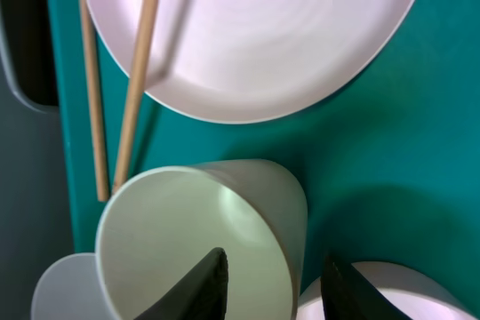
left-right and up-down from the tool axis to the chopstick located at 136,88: left: 7.6 cm and up: 4.1 cm
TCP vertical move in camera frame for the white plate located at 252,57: up
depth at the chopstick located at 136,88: 15.9 cm
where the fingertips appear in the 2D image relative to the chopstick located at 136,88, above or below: below
